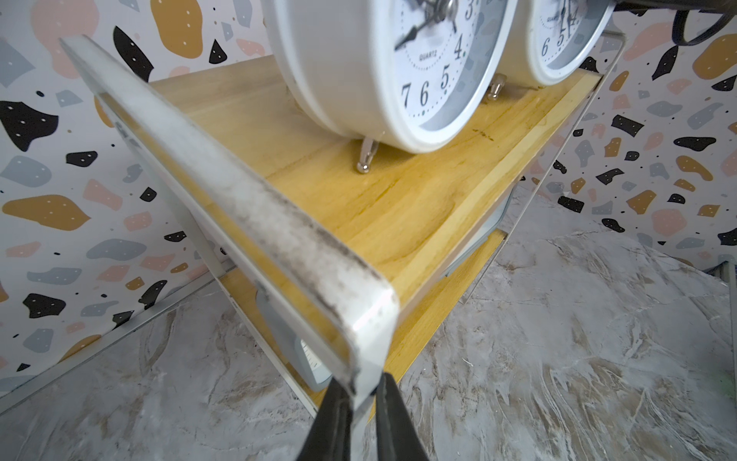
Hey, is the clock at (387, 68) within 2in of your fingertips right now? Return a boolean.
False
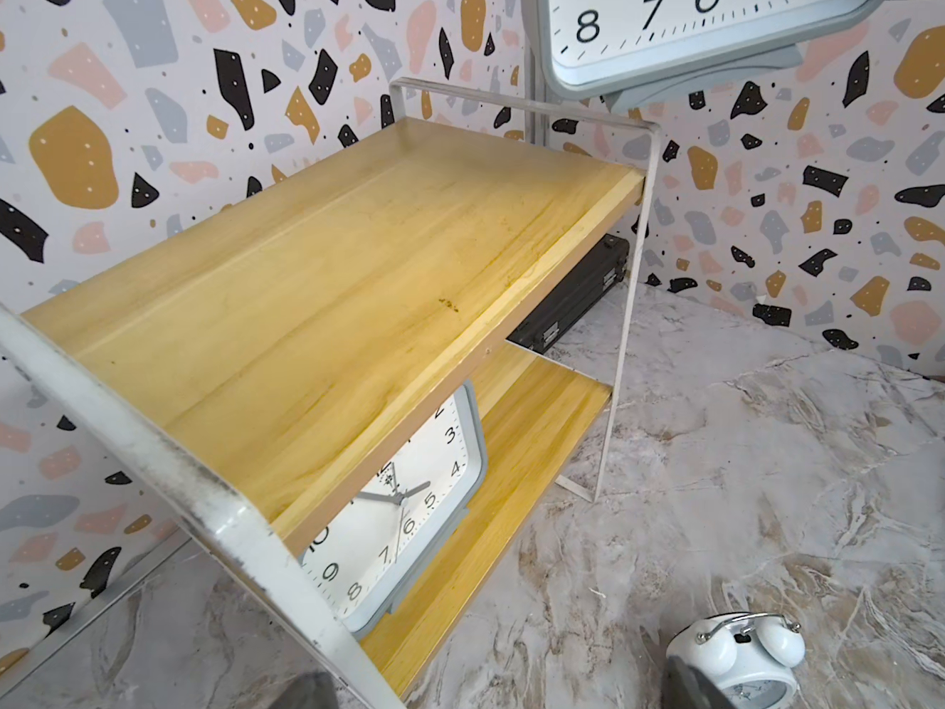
Hey, is the white twin-bell alarm clock at (743, 648) within 6in of your fingertips right now? Return a boolean.
False
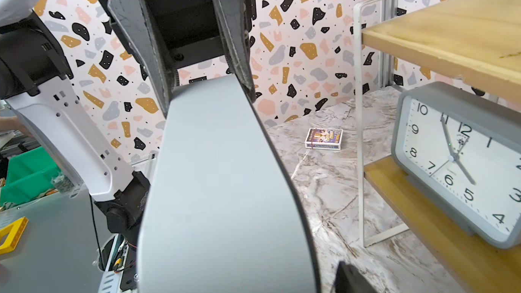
Hey, is the clock at (500, 168) within 20in of your fingertips right now? Return a boolean.
True
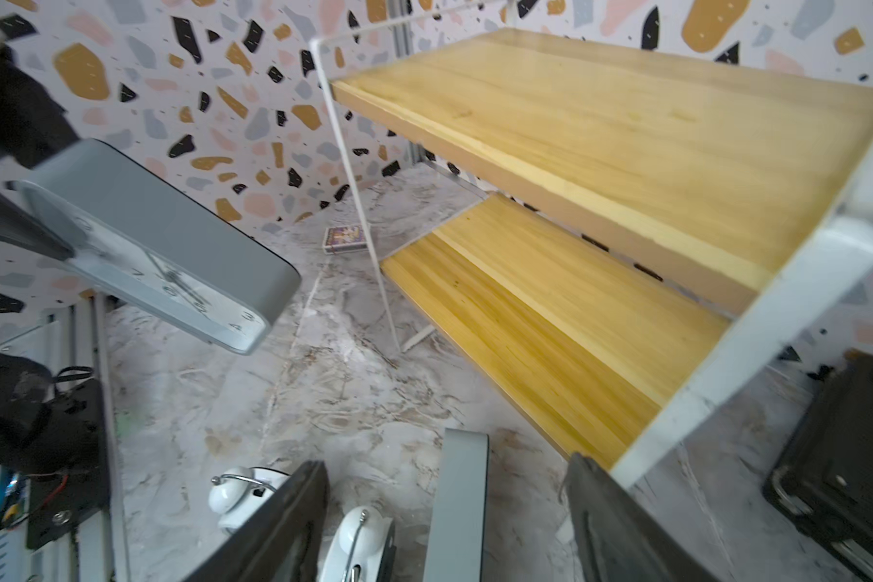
Hey, is the clock at (155, 249) within 5in of your fingertips right now? Return a boolean.
False
